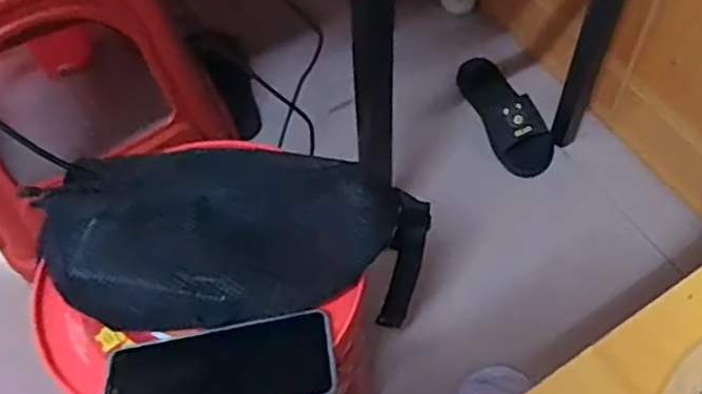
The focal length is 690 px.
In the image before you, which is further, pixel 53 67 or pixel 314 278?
pixel 53 67

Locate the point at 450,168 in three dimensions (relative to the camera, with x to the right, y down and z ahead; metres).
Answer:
(0.153, -0.044, 1.041)

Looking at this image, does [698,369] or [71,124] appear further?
[71,124]

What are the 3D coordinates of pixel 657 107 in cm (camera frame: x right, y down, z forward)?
(45.5, -13.2, 97.4)

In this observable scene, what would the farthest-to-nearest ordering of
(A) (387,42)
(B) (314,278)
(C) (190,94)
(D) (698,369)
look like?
(C) (190,94) → (A) (387,42) → (B) (314,278) → (D) (698,369)

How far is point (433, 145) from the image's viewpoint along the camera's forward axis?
3.446 ft

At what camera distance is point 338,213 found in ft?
1.929

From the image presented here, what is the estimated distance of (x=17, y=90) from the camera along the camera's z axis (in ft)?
3.958

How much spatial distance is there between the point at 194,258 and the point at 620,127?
2.501ft

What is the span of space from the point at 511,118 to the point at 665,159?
0.250m

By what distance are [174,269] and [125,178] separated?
8.0cm

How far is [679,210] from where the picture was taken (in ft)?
3.150

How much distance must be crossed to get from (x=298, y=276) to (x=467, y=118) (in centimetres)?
58.7

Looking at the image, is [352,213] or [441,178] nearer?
[352,213]

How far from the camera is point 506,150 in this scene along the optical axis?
1036 millimetres

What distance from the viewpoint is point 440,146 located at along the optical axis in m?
1.051

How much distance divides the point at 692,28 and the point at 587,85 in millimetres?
166

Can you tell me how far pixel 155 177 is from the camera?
1.795 feet

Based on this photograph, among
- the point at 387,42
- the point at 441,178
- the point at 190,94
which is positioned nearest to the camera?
the point at 387,42

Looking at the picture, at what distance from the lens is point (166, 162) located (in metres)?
0.548

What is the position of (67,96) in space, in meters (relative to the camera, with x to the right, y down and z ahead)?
(-0.490, -0.178, 1.264)

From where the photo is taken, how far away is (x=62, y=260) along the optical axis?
0.567m

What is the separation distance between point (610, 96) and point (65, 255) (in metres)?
0.818
